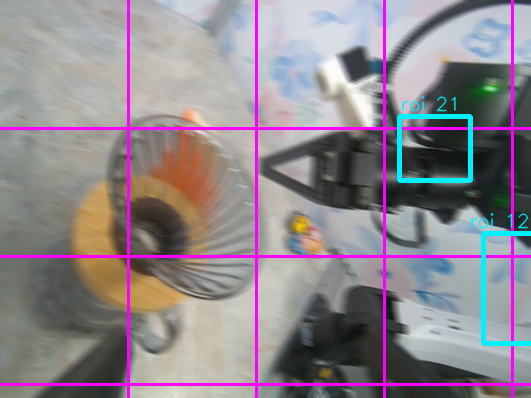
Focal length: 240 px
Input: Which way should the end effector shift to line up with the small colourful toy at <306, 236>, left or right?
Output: right
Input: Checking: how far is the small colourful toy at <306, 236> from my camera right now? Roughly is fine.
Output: around 0.52 meters
